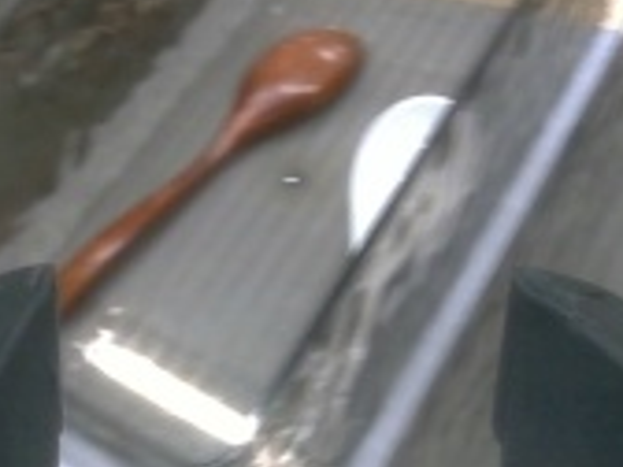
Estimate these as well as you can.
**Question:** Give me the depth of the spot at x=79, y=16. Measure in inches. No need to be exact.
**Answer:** 13 inches

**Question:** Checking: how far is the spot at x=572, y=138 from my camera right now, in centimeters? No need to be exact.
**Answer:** 21 centimeters

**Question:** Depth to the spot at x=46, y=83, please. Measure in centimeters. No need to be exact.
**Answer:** 31 centimeters

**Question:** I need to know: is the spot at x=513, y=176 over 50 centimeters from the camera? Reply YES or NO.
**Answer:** NO

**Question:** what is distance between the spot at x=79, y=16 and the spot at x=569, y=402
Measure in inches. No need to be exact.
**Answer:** 11 inches

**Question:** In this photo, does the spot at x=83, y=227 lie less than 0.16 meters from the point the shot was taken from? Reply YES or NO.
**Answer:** NO

